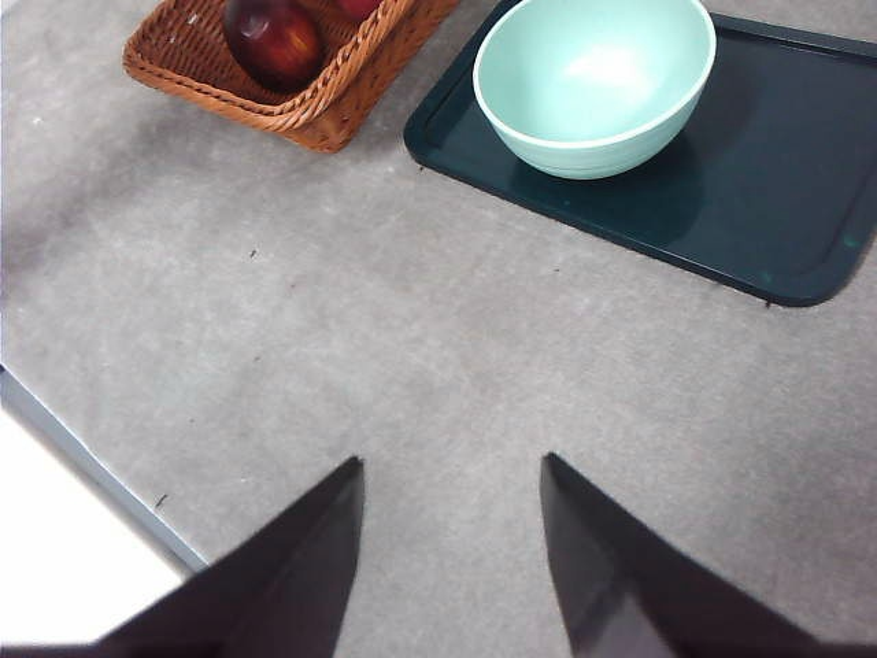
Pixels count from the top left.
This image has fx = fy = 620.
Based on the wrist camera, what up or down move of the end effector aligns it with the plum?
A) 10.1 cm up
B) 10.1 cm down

A

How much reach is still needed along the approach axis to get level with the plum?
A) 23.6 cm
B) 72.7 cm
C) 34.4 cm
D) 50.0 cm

C

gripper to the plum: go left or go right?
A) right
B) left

B

